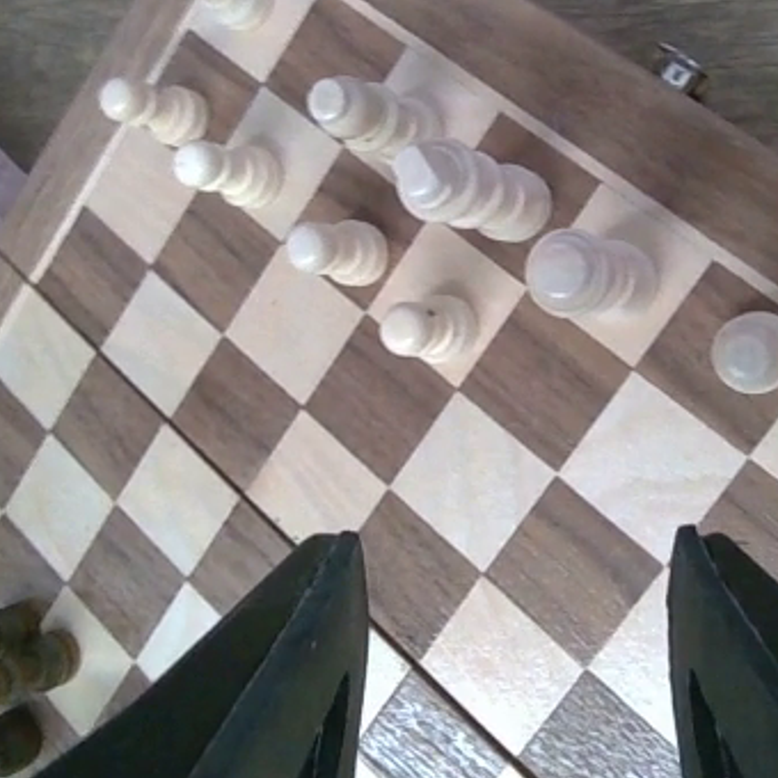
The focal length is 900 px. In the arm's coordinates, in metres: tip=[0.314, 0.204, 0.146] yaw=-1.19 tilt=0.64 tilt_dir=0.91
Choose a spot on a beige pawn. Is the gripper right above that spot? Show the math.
Beige pawn: at (172, 110)
Spot straight below the gripper: (685, 470)
Offset right in the picture ≈ -0.128 m
Offset up in the picture ≈ 0.088 m
Picture right, in the arm's axes = (cos(yaw), sin(yaw)) = (cos(-1.19), sin(-1.19)) = (0.372, -0.928)
Picture up, in the arm's axes = (-sin(yaw), cos(yaw)) = (0.928, 0.372)
Move = offset right × picture right + offset up × picture up = -0.128 × (0.372, -0.928) + 0.088 × (0.928, 0.372) = (0.034, 0.152) m
Target = tip + move = (0.314, 0.204) + (0.034, 0.152) = (0.348, 0.356) m
Length of the move = √(0.034² + 0.152²) = 0.156 m
Lined up (within 0.02 m)? 0.156 ≥ 0.02, so no
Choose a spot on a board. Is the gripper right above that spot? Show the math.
Board: at (163, 403)
Spot straight below the gripper: (685, 470)
Offset right in the picture ≈ -0.140 m
Offset up in the picture ≈ 0.012 m
Picture right, in the arm's axes = (cos(yaw), sin(yaw)) = (cos(-1.19), sin(-1.19)) = (0.372, -0.928)
Picture up, in the arm's axes = (-sin(yaw), cos(yaw)) = (0.928, 0.372)
Move = offset right × picture right + offset up × picture up = -0.140 × (0.372, -0.928) + 0.012 × (0.928, 0.372) = (-0.041, 0.134) m
Target = tip + move = (0.314, 0.204) + (-0.041, 0.134) = (0.273, 0.338) m
Length of the move = √((-0.041)² + 0.134²) = 0.140 m
Lined up (within 0.02 m)? 0.140 ≥ 0.02, so no
